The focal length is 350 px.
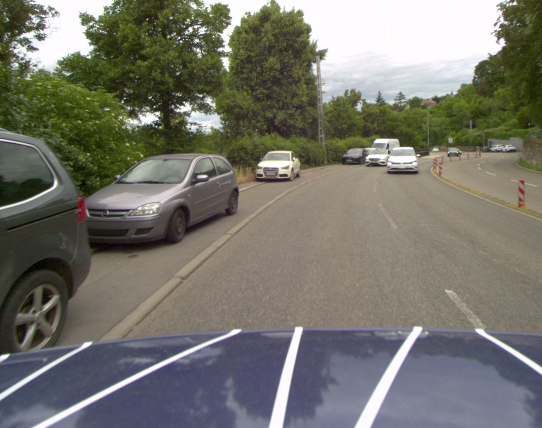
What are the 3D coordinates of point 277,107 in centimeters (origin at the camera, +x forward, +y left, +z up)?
(2753, -58, 857)

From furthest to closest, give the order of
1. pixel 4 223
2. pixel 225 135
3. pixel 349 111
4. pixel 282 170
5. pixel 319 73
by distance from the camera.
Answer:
pixel 349 111, pixel 225 135, pixel 319 73, pixel 282 170, pixel 4 223

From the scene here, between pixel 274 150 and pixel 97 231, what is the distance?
51.4 ft

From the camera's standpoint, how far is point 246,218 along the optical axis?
856 centimetres

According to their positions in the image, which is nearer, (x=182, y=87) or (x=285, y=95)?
(x=182, y=87)

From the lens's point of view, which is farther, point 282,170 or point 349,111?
point 349,111

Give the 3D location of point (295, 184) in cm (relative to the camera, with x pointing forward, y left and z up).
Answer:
(1548, -113, 130)

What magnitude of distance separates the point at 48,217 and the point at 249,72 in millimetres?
26522

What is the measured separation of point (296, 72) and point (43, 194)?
26712 millimetres

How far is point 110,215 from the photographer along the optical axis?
543 cm

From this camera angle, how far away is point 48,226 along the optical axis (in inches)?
115

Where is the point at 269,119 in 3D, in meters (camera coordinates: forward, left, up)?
(27.43, 0.03, 7.55)

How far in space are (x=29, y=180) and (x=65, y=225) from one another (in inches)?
18.7

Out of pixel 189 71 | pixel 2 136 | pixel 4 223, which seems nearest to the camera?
pixel 4 223

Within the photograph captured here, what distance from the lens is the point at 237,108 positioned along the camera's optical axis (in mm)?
27008

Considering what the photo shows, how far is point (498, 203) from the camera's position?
9350mm

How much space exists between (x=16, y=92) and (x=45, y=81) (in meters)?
2.29

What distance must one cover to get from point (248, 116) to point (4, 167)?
25392mm

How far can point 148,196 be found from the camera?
5952 millimetres

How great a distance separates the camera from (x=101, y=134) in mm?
8609

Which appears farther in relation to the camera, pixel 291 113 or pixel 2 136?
pixel 291 113

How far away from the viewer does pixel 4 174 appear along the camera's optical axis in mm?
2686

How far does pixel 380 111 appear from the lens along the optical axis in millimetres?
63776
